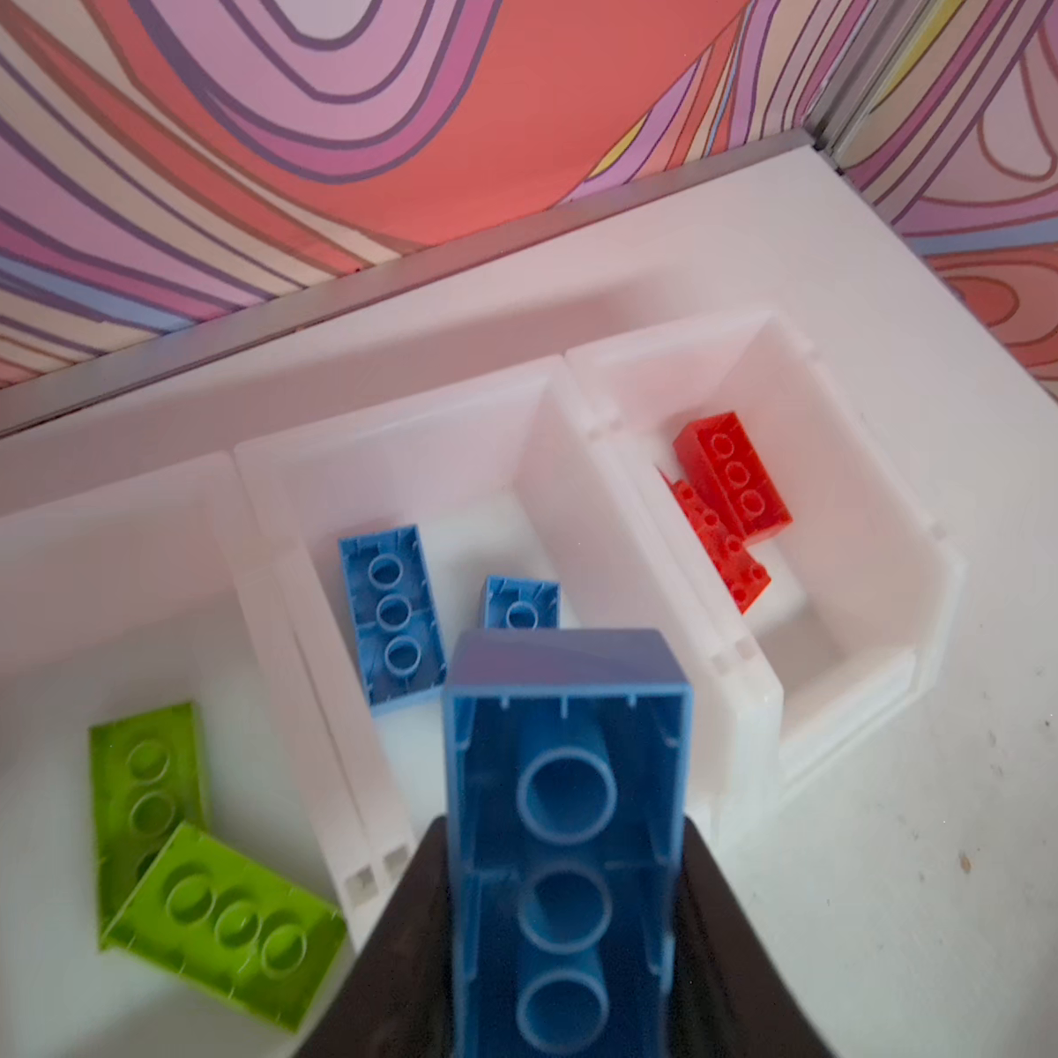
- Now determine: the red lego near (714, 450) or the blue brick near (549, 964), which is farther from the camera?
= red lego
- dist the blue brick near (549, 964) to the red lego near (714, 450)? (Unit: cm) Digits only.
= 26.1
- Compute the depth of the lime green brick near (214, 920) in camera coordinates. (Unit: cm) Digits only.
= 18.3
